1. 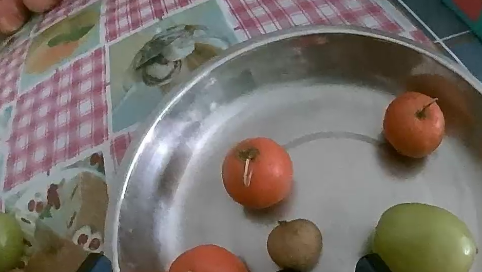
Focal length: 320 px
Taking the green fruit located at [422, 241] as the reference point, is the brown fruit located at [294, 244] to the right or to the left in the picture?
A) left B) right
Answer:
A
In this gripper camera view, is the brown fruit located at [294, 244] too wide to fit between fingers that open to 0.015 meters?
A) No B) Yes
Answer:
B
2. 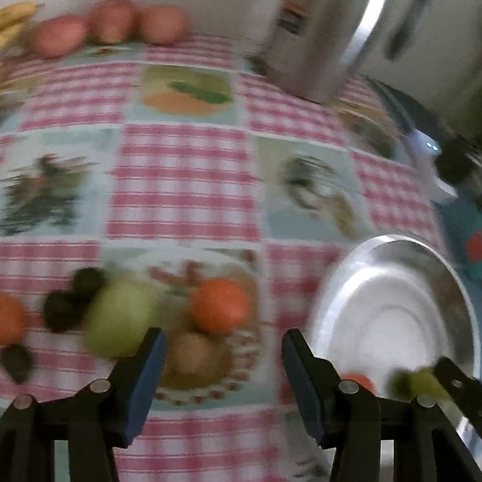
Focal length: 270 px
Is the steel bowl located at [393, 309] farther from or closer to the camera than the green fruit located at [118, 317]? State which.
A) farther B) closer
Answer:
A
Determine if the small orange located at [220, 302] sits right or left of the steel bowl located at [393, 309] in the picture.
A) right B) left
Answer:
B
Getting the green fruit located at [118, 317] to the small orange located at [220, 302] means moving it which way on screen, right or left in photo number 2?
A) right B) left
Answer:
A
